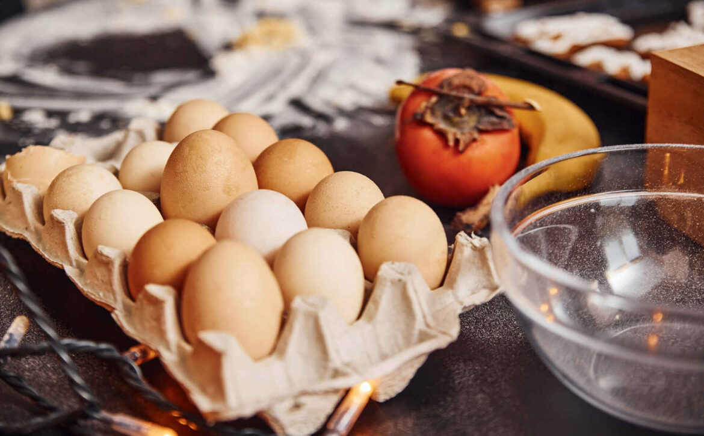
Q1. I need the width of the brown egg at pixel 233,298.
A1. 43 mm.

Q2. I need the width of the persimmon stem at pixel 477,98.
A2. 5 mm.

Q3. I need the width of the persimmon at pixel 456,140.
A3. 72 mm.

